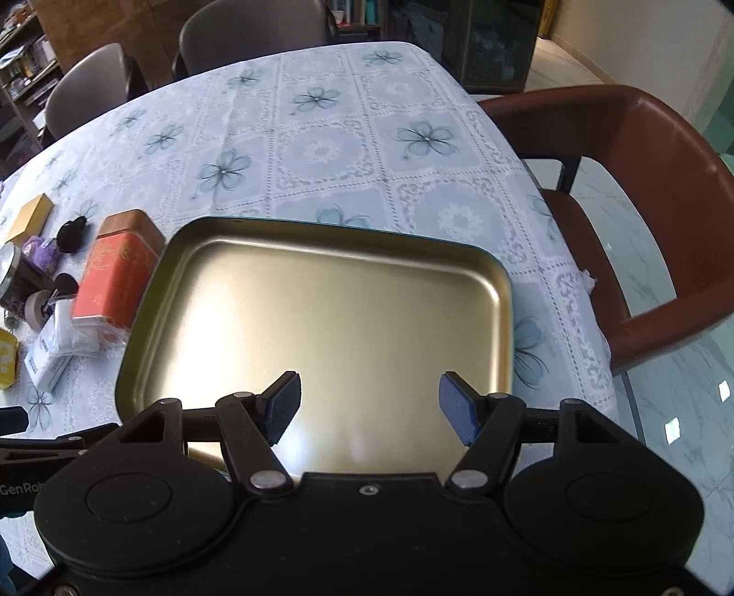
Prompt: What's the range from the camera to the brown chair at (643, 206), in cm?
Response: Close to 53.0 cm.

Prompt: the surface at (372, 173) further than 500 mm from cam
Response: No

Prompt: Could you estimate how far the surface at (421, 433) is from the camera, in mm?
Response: Maybe 233 mm.

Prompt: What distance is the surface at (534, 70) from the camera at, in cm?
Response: Approximately 186.8 cm.

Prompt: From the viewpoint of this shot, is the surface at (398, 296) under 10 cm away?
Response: No

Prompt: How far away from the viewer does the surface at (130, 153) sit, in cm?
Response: Looks like 41.4 cm.

